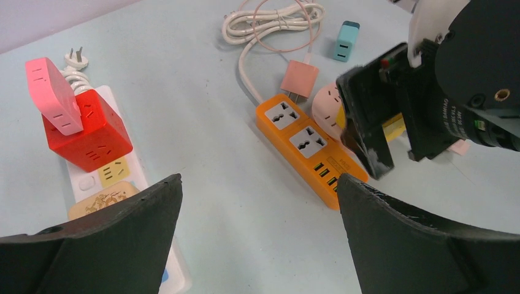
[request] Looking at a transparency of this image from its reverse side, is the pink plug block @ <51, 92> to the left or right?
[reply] right
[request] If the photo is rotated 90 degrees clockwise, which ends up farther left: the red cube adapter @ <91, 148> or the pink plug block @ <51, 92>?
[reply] the red cube adapter
